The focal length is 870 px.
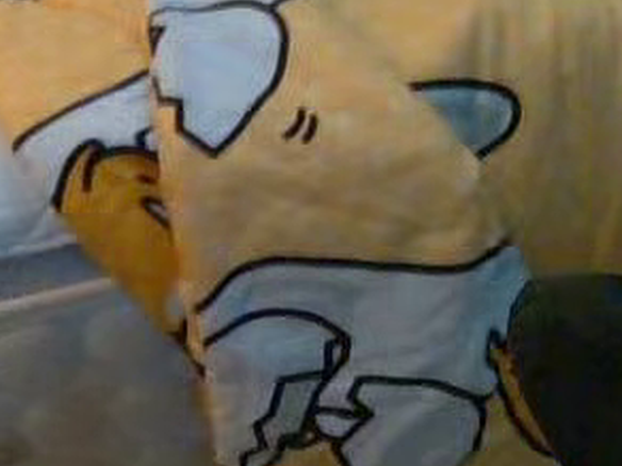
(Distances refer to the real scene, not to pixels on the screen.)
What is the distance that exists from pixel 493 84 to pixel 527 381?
0.44 metres

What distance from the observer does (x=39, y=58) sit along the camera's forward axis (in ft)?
1.81

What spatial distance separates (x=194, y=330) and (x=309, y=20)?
193mm

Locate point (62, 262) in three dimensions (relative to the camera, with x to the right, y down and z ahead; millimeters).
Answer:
(-151, 19, 519)

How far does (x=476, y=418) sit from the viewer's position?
529 millimetres

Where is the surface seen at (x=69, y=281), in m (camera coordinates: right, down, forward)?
(-0.149, 0.031, 0.525)

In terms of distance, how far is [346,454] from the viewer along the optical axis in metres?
0.53

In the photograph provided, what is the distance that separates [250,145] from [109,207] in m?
0.09

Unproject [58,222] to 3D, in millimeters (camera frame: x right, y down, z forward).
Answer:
(-151, -6, 511)

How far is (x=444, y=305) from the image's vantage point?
1.639ft

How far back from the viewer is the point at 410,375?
0.51 m

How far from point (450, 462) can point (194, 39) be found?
0.969 ft

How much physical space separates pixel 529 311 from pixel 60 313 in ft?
1.52

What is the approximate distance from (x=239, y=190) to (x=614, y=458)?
1.307 feet

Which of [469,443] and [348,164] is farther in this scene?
[469,443]

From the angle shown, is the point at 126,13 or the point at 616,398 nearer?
the point at 616,398

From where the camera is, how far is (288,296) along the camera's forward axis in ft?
1.61

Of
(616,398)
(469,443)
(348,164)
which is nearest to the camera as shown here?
(616,398)

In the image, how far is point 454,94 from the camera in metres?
0.52

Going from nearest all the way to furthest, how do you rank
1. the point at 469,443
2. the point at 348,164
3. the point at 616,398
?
the point at 616,398 → the point at 348,164 → the point at 469,443

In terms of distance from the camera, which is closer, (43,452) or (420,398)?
(420,398)

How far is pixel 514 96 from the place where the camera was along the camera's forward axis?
530mm

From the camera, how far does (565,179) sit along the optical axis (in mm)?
546
